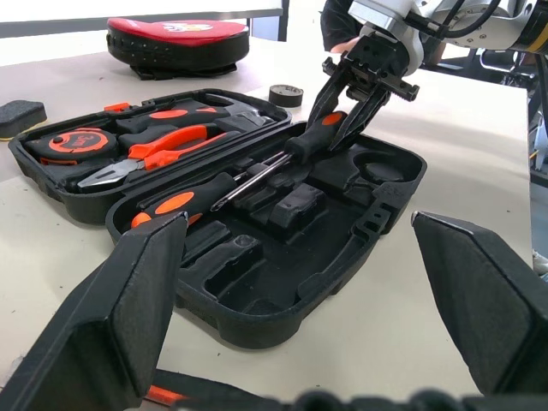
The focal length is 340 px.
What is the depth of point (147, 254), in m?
0.072
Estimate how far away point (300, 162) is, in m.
0.280
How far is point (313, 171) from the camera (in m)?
0.277
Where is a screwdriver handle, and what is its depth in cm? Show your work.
Pixel: (194, 200)
Endpoints: (178, 192), (192, 223)
Size in pixels = sqrt((192 - 178)^2 + (223 - 192)^2) = 34 px
Real size ≈ 2.3 cm
Distance = focal length * real size / size in pixels = 340 * 2.3 / 34 = 23.0 cm
